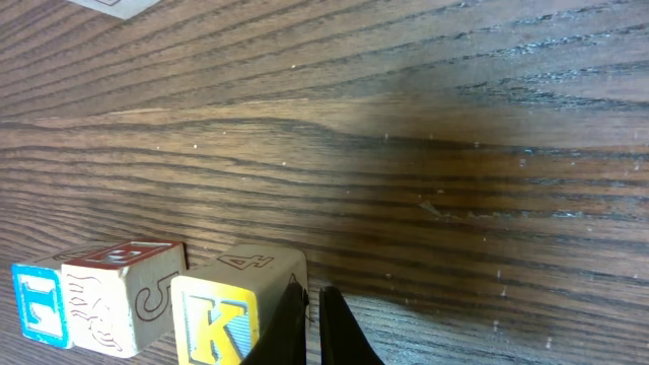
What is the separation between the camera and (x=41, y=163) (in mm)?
160

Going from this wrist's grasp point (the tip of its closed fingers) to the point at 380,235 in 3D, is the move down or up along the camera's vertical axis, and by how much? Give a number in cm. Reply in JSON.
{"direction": "up", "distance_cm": 1.8}

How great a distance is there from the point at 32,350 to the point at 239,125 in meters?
0.191

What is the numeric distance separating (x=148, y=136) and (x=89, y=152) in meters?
0.038

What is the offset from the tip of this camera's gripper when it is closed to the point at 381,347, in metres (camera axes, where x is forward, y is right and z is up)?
(0.010, 0.019, -0.018)

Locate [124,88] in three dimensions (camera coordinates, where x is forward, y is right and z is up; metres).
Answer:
(0.132, -0.080, 0.037)

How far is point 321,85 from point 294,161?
1.00 inches

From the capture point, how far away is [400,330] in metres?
0.102

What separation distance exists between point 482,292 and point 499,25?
71 mm

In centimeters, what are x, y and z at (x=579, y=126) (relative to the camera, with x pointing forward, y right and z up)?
(7.8, 6.2, 1.3)

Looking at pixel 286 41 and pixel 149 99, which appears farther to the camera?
pixel 149 99

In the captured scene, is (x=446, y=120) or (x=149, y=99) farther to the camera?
(x=149, y=99)

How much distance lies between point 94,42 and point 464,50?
143 mm

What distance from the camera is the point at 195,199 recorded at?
12.5cm

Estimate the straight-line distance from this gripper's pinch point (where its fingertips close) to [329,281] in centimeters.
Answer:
1.4

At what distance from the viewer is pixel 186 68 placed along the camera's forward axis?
119mm

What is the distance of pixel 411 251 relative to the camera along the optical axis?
0.319 feet

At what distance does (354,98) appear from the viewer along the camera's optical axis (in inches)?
3.86

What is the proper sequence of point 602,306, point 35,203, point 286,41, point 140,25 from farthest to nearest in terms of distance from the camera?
point 35,203 → point 140,25 → point 286,41 → point 602,306

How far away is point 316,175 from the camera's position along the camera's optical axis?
0.105m

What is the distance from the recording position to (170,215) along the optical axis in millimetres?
131

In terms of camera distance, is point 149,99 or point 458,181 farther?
point 149,99

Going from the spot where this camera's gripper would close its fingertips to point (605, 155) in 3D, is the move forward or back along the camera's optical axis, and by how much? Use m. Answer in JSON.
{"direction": "back", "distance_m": 0.018}

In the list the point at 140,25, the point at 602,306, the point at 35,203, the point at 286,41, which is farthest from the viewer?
the point at 35,203

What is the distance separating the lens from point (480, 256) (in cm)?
9.0

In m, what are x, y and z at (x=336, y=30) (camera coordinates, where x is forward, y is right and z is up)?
(0.097, 0.004, 0.045)

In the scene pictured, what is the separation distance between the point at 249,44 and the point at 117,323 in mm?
101
